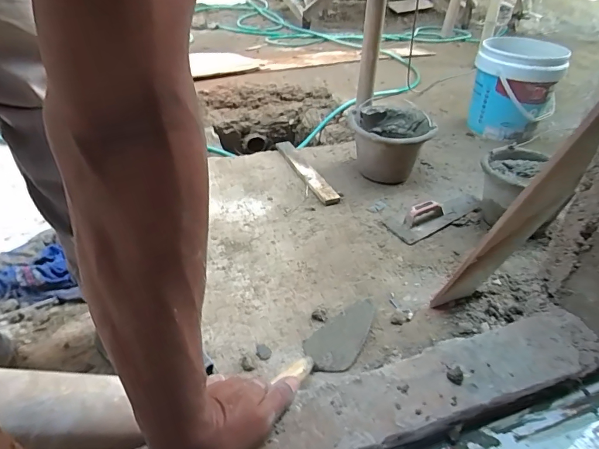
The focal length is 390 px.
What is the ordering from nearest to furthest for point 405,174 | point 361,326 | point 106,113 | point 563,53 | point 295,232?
point 106,113 → point 361,326 → point 295,232 → point 405,174 → point 563,53

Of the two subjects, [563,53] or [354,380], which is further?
[563,53]

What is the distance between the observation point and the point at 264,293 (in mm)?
769

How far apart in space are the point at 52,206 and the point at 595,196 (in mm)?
621

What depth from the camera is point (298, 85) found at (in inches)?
79.06

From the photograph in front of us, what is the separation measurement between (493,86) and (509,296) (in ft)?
2.923

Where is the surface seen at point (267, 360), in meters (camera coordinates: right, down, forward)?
(-0.051, 0.223, 0.642)

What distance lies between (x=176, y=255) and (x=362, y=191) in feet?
3.013

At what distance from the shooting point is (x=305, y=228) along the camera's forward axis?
948 millimetres

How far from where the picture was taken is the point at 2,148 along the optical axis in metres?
1.310

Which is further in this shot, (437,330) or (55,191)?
(437,330)

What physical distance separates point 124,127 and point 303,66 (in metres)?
2.152

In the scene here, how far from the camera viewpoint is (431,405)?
14.05 inches

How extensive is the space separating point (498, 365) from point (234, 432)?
27.0 centimetres

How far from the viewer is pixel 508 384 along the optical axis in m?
0.371

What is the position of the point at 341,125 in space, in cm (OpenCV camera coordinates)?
(17.7, -41.2, 161.3)

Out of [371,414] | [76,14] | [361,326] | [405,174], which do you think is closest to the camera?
[76,14]

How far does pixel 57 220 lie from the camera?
1.652 ft

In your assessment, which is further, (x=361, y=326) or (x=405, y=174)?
(x=405, y=174)

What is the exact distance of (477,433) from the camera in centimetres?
37.4

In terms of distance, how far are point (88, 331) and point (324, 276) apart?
17.10 inches

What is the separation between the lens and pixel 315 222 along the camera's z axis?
969 millimetres

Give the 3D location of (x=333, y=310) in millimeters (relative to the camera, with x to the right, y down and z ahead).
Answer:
(65, 161, 725)
